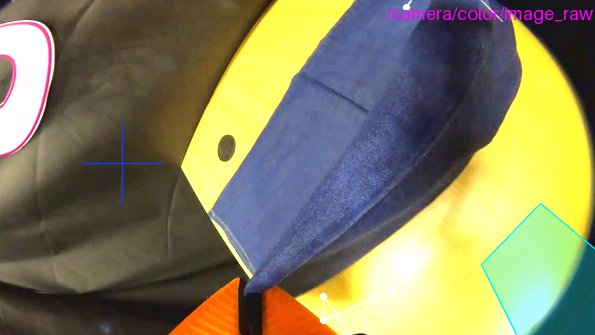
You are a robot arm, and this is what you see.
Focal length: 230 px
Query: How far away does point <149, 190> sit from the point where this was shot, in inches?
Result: 18.3in.
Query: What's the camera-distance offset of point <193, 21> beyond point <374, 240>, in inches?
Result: 3.5in.
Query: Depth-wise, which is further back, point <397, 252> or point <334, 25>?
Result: Point <334, 25>.
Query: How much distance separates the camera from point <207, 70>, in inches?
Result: 16.1in.
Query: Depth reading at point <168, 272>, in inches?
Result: 21.7in.
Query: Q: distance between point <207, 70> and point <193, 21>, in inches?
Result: 5.1in.
